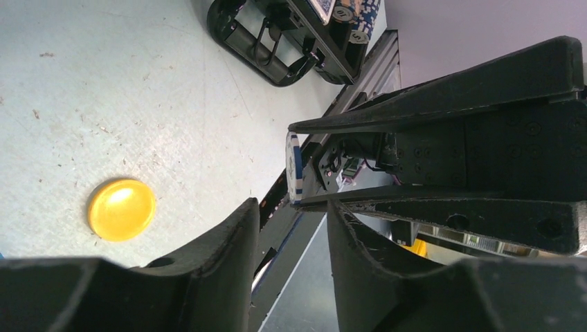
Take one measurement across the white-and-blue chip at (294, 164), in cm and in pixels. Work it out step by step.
True size ≈ 3.7 cm
Edges: (294, 132), (294, 203)
Apparent size = 203 - 132 = 71 px
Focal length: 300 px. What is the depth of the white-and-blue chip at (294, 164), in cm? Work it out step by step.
Distance = focal length × true size / apparent size = 300 × 3.7 / 71 = 15.6 cm
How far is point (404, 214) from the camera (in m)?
0.145
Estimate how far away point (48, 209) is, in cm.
19.7
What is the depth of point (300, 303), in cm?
51.5
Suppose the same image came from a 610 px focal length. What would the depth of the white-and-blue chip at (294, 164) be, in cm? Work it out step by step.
Distance = focal length × true size / apparent size = 610 × 3.7 / 71 = 31.8 cm
